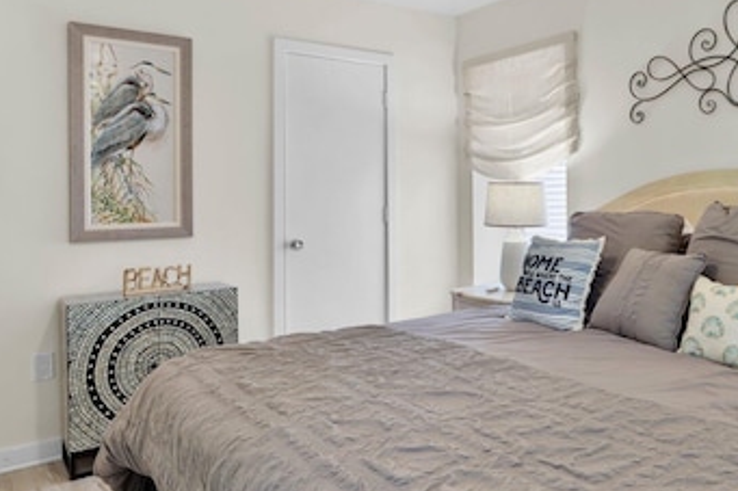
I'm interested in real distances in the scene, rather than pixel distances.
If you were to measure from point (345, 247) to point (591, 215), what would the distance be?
176cm

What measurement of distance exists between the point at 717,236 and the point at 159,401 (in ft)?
6.45

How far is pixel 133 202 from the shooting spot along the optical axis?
3.81 meters

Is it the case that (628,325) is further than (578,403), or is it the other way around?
(628,325)

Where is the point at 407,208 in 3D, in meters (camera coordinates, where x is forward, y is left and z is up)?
(4.56, -0.28, 0.25)

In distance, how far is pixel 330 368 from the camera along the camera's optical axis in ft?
7.19

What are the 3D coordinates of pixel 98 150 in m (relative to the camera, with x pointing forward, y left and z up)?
(3.72, 1.32, 0.49)

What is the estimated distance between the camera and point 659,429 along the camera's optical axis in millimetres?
1487

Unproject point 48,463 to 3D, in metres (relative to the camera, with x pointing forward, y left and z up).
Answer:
(3.69, 1.47, -1.02)

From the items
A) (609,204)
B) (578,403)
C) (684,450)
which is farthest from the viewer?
(609,204)

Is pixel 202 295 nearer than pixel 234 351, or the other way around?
pixel 234 351

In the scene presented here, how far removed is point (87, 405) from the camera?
3.50 meters

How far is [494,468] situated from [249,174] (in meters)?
2.98

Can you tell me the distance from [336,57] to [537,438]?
324 centimetres

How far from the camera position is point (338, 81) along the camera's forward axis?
4.30 m

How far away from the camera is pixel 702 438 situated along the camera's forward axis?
141cm

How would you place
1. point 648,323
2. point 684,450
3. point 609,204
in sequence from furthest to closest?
point 609,204 → point 648,323 → point 684,450

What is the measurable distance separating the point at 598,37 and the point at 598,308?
170cm

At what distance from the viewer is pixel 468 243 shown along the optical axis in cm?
463

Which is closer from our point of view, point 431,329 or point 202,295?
point 431,329

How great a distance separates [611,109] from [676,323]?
1570 mm

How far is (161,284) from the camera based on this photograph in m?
3.74

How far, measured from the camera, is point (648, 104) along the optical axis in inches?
128
